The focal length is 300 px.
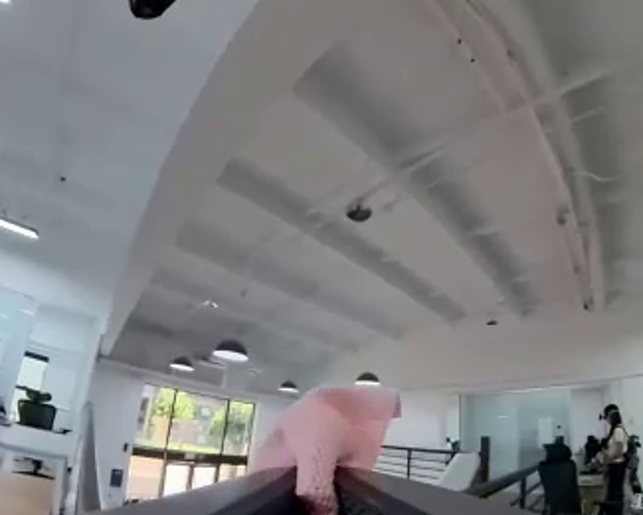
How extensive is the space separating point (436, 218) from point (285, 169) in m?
1.765

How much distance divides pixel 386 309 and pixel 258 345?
3303mm

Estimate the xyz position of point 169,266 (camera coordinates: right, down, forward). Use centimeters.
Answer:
(-265.6, 9.0, 493.1)

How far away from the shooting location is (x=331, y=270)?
499.7 centimetres

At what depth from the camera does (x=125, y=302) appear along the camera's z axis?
8.652ft

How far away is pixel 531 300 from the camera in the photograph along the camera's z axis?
16.078ft

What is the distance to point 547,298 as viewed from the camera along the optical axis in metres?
4.722

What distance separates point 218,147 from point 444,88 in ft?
6.583

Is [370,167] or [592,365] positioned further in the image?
[592,365]

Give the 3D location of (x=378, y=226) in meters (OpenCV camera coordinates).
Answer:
(0.759, -0.416, 3.986)

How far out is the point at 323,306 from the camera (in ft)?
18.436

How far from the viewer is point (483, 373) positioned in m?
5.383

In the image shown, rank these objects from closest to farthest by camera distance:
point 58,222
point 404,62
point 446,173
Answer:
point 404,62 < point 446,173 < point 58,222

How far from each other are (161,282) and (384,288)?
4118 mm

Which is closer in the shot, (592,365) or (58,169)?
(58,169)

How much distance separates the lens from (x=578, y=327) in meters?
4.376

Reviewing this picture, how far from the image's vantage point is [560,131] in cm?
202.2

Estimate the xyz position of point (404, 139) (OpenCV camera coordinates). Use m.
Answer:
(0.764, -1.113, 2.738)

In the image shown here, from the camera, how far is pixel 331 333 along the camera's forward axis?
694.0 cm

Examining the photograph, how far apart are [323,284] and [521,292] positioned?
11.748 ft

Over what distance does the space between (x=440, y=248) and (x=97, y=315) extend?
5468mm

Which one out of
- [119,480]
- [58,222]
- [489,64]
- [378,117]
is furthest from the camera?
[119,480]

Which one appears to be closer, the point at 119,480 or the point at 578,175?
the point at 578,175
